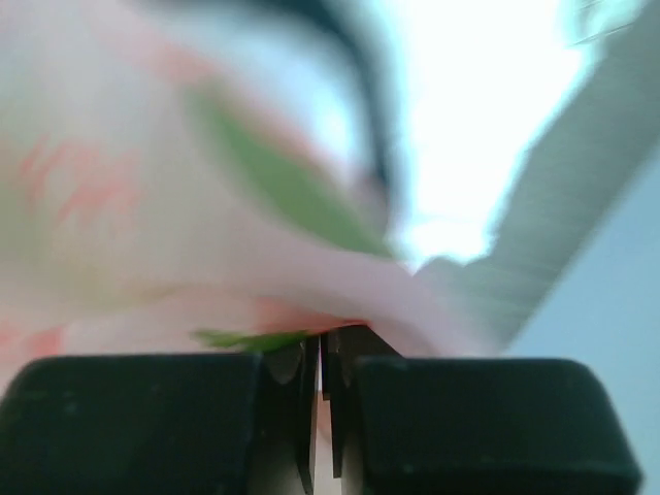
- Along the viewing direction, how far away is the point at <318, 106>?
- 183 millimetres.
- So how far is the point at <195, 199> from the point at <39, 19>?
- 84 millimetres.
- how far past the point at <315, 342> is the point at <500, 126>, depth-wise
- 127 millimetres.
